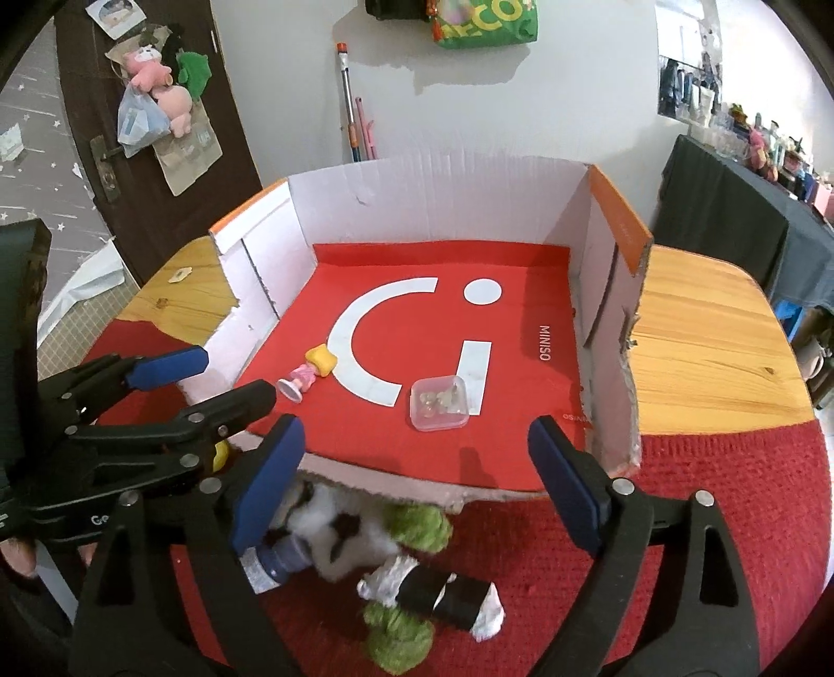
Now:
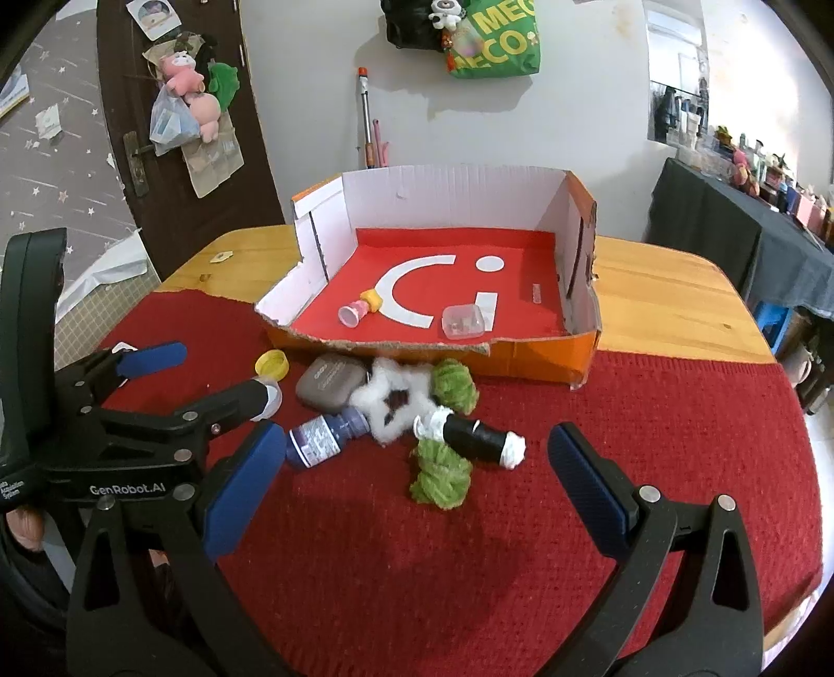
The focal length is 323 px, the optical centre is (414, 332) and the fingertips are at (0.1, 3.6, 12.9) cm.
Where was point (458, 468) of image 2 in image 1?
[414, 640]
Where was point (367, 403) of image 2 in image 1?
[308, 530]
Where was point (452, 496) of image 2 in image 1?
[405, 664]
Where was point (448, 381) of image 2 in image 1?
[407, 529]
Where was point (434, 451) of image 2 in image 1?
[384, 620]
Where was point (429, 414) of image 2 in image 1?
[378, 574]
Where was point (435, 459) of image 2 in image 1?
[385, 628]
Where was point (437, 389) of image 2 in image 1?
[392, 532]
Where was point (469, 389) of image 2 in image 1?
[437, 532]
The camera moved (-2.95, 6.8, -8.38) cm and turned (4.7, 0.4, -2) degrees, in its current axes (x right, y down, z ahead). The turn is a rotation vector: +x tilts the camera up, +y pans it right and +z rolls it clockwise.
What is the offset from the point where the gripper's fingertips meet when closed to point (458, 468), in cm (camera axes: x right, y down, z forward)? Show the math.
In image 1: (414, 640)
Lens distortion: too large to triangulate
Depth by eye ≈ 16.6 cm
Right of the camera ≈ 2.4 cm
Down from the camera ≈ 7.5 cm
From the fingertips = (right, down, depth) - fingertips = (2.4, 7.5, 16.6) - (0.1, 3.6, 12.9) = (2.3, 3.9, 3.7) cm
Between the fingers? no
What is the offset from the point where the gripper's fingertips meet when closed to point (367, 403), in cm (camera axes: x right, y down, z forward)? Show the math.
In image 1: (308, 530)
Lens distortion: too large to triangulate
Depth by eye ≈ 21.8 cm
Right of the camera ≈ -3.3 cm
Down from the camera ≈ 4.9 cm
From the fingertips = (right, down, depth) - fingertips = (-3.3, 4.9, 21.8) - (0.1, 3.6, 12.9) = (-3.4, 1.3, 8.9) cm
Between the fingers? no
